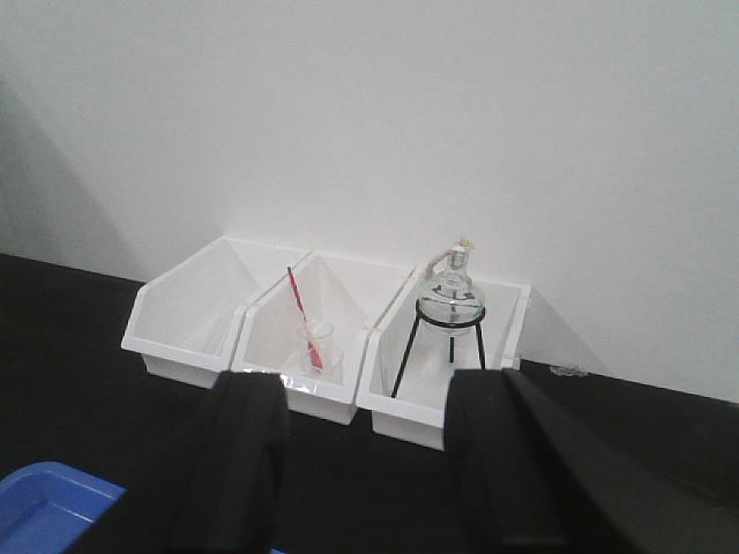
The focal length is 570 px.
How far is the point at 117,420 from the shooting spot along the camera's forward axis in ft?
2.236

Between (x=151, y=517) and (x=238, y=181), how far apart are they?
0.804 meters

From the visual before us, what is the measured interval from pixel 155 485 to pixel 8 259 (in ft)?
3.927

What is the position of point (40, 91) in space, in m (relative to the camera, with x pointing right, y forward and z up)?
(-0.519, 0.908, 0.267)

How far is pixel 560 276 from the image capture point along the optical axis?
2.396 ft

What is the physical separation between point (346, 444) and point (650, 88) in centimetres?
50.7

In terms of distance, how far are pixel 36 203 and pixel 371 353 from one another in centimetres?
73.5

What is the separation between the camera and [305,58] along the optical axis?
0.730 m

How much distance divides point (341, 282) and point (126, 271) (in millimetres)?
423

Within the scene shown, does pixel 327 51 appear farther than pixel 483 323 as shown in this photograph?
No

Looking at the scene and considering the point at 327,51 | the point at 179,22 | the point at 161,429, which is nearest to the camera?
the point at 161,429

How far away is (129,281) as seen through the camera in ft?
3.298

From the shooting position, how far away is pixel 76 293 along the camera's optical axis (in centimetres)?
96.6

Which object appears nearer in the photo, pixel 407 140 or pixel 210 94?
pixel 407 140

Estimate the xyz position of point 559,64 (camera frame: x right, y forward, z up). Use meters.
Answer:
(0.207, 0.630, 0.216)

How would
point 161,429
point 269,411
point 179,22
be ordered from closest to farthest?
point 269,411
point 161,429
point 179,22

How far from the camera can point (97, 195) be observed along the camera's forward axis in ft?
3.143

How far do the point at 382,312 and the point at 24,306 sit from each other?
0.618 meters

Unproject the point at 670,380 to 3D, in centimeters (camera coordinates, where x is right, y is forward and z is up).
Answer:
(38.2, 73.7, -15.2)

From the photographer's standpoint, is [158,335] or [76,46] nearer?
[158,335]

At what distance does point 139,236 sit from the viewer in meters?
0.964

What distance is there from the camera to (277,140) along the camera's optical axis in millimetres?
792

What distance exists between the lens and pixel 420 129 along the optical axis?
715 millimetres
